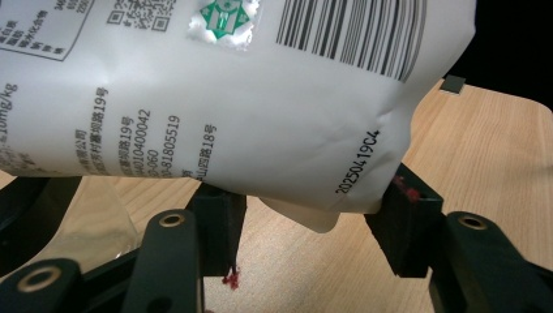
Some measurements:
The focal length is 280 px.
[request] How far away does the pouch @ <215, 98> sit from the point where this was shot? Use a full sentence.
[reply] The picture puts the pouch @ <215, 98> at a depth of 0.055 m.
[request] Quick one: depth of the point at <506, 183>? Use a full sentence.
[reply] The point at <506, 183> appears at a camera distance of 0.208 m.
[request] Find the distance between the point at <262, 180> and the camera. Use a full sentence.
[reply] The distance from the camera to the point at <262, 180> comes out to 0.063 m.
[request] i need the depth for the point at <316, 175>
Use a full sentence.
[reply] The depth of the point at <316, 175> is 0.063 m.
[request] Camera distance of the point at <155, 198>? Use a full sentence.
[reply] The point at <155, 198> lies at roughly 0.192 m from the camera.
